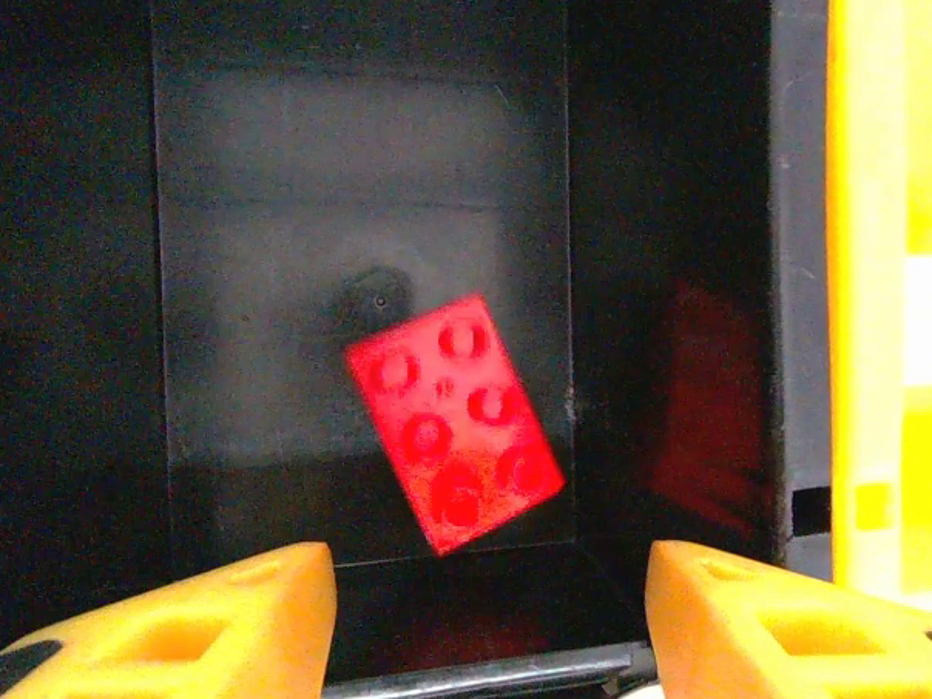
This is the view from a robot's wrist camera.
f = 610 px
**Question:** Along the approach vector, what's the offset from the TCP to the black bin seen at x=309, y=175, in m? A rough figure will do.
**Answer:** 0.08 m

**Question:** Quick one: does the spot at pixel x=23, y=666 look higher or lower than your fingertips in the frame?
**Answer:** Lower

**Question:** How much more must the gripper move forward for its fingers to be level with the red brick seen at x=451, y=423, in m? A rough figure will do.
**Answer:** 0.04 m

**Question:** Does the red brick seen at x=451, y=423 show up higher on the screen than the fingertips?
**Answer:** Yes

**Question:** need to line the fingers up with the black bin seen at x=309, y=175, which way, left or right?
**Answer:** Left

